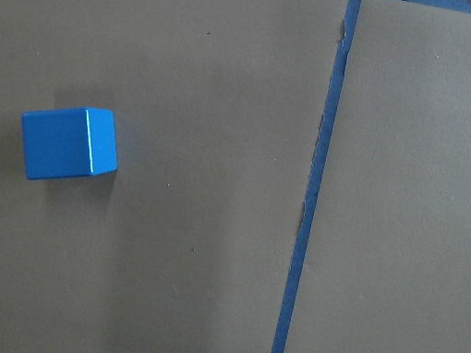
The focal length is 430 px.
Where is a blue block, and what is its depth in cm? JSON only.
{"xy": [68, 142], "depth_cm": 30.2}
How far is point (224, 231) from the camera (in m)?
0.351
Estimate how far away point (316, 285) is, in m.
0.348
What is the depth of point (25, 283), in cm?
36.2
